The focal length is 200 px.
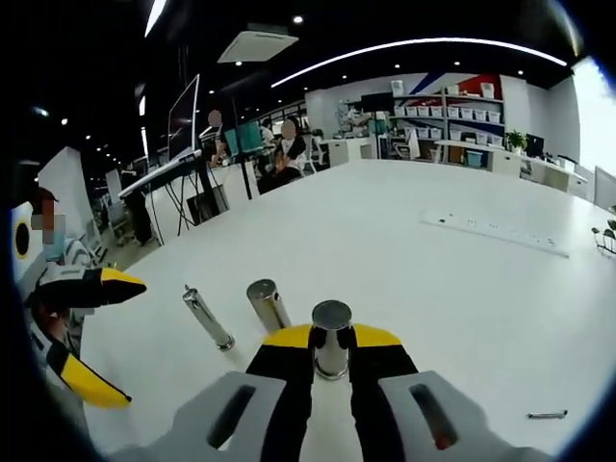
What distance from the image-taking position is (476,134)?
10.444ft

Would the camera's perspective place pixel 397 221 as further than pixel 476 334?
Yes

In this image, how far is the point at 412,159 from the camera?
3.73 metres

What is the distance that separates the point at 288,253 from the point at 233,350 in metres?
0.15

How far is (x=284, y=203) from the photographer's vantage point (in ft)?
1.55

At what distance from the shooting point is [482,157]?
118.39 inches

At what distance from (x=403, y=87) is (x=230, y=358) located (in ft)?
20.34

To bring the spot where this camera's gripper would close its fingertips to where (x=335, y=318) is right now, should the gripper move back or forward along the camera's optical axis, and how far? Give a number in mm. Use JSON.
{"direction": "back", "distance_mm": 27}

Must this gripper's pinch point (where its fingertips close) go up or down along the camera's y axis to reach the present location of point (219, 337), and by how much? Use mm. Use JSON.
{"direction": "down", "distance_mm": 24}

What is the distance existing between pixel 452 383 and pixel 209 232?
1.490ft

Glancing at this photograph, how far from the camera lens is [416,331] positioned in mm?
138

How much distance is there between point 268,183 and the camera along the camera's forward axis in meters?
2.24

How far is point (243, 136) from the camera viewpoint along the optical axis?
1497 millimetres

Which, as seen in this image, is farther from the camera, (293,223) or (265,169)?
(265,169)

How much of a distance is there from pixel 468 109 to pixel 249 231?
5256 mm

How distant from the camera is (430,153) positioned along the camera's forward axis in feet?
13.87

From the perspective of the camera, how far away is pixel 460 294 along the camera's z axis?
0.521 feet

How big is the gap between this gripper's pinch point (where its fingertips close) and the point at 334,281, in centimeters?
8.7

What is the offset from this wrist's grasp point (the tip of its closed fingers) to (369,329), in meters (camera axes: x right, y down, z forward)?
(0.021, -0.013, -0.030)

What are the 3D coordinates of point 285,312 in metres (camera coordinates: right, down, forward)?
(-0.024, 0.052, 0.130)

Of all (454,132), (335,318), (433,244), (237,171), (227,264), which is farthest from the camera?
(454,132)

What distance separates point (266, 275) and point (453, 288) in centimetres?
21.0

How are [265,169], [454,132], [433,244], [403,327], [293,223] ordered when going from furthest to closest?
1. [454,132]
2. [265,169]
3. [293,223]
4. [433,244]
5. [403,327]

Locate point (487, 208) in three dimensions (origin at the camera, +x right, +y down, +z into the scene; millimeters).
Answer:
(340, -55, 308)

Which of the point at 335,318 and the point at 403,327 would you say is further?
the point at 403,327

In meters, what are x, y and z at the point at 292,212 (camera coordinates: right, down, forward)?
(-0.057, -0.047, 0.411)

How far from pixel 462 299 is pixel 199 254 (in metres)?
0.38
